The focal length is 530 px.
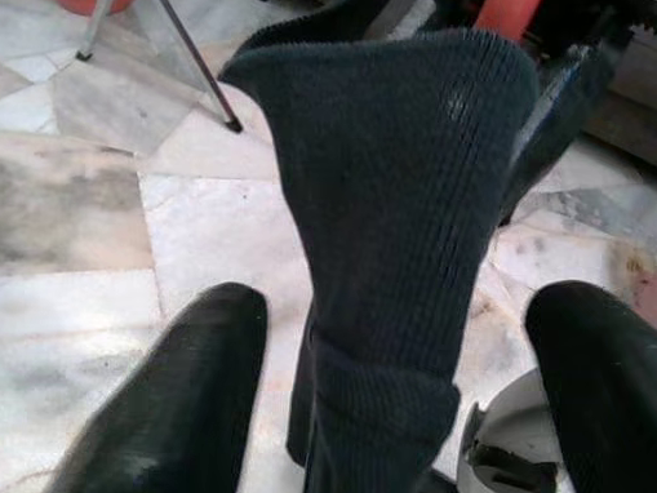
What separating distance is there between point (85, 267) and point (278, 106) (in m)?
0.952

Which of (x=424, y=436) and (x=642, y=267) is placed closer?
(x=424, y=436)

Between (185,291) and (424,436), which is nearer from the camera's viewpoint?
(424,436)

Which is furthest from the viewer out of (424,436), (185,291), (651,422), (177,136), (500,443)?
(177,136)

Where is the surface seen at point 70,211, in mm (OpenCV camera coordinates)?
(-483, -66, 1012)

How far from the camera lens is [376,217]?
83 mm

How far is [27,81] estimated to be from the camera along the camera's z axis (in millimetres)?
1182

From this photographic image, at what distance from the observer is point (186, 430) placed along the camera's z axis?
0.202 ft

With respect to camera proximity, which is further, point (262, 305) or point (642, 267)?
point (642, 267)

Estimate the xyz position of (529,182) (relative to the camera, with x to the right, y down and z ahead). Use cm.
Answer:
(4.2, -1.3, 10.8)

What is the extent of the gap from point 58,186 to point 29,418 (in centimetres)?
44.3

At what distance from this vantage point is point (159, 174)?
3.498ft

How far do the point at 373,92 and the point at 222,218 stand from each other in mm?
960

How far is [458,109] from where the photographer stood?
7.4 centimetres

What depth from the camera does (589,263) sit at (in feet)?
3.673

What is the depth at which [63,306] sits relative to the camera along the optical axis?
912 millimetres

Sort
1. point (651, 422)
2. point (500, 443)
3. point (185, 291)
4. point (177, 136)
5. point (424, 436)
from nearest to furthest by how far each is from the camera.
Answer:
1. point (651, 422)
2. point (424, 436)
3. point (500, 443)
4. point (185, 291)
5. point (177, 136)

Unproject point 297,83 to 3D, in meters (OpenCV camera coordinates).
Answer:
(-0.005, -0.028, 0.093)

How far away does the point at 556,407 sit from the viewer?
0.087 meters

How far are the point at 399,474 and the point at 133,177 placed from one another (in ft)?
3.497

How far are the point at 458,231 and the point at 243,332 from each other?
0.037 metres

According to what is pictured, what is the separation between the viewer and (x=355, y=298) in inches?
3.31

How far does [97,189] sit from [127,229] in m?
0.114
